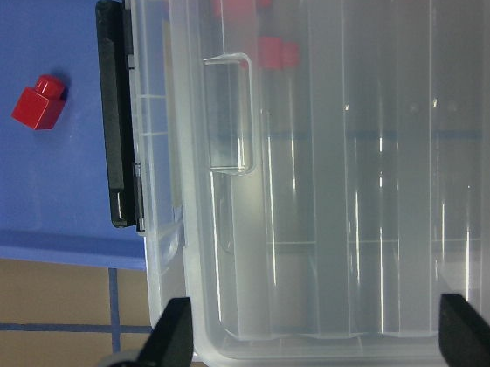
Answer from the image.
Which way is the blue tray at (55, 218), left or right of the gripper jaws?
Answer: left
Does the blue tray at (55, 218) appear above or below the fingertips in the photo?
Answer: above
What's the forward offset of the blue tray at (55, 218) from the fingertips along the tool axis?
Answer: 31.4 cm
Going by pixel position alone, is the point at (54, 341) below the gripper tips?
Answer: yes
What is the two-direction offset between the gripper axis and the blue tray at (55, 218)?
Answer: left: 28.3 cm, then down: 4.9 cm
